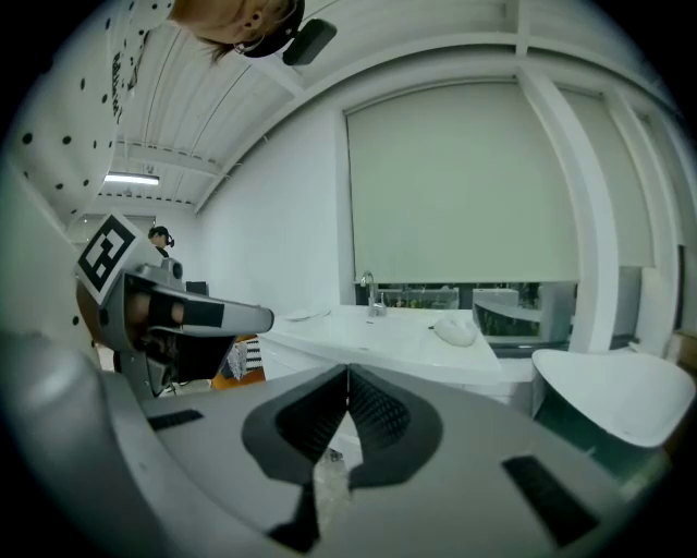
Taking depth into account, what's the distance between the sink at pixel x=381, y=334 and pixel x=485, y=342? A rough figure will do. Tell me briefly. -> 0.4 m or so.
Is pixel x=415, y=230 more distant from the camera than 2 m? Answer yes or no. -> no
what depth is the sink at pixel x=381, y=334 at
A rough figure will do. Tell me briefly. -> 0.7 m.
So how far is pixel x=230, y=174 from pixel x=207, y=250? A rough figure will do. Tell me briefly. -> I'd say 1.5 m.
